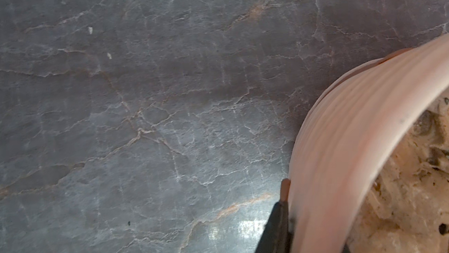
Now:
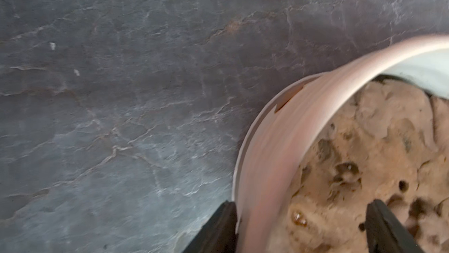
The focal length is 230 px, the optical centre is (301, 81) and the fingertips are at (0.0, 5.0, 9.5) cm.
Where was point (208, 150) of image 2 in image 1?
[226, 141]
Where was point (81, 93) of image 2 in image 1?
[112, 76]
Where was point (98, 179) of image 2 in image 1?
[124, 159]
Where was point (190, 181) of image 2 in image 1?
[207, 171]
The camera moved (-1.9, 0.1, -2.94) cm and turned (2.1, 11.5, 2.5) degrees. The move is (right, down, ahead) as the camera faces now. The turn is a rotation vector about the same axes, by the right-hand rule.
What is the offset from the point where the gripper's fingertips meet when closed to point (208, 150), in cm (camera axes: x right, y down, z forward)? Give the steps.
Same point in image 1: (226, 141)
Lens distortion: small
Corrected for the turn = (226, 141) rotated by (-2.1, -11.5, -2.5) degrees = (173, 161)
Shift in x = 173 - 208 = -35 px
Pixels from centre = 173 - 301 = -128 px
Depth = (focal length * move right - pixels from centre * move ahead) / shift = (230 * (-1.9) - (-128) * (-2.94)) / (-35) = (-437 - 376.32) / (-35) = -813.32 / (-35) = 23.2 cm
Right of the camera: about -9.4 cm
Down from the camera: about 6.6 cm
Offset = (right, down, depth) - fingertips = (-9.4, 6.6, 23.2) - (0.0, 5.0, 9.5) = (-9.4, 1.6, 13.7) cm
If I closed now, would that point be between the fingertips? no
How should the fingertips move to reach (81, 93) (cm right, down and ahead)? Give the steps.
Same point in image 1: (112, 76)
Lens distortion: small
Corrected for the turn = (112, 76) rotated by (-2.1, -11.5, -2.5) degrees = (18, 96)
Shift in x = 18 - 81 = -63 px
Pixels from centre = 18 - 301 = -283 px
Depth = (focal length * move right - pixels from centre * move ahead) / shift = (230 * (-1.9) - (-283) * (-2.94)) / (-63) = (-437 - 832.02) / (-63) = -1269.02 / (-63) = 20.1 cm
Right of the camera = (x - centre x) * depth / focal length = (81 - 301) * 20.1 / 230 = -19.2 cm
Down from the camera = (y - centre y) * depth / focal length = (93 - 81) * 20.1 / 230 = 1.0 cm
Offset = (right, down, depth) - fingertips = (-19.2, 1.0, 20.1) - (0.0, 5.0, 9.5) = (-19.2, -4.0, 10.6) cm
If I closed now, would that point be between the fingertips? no
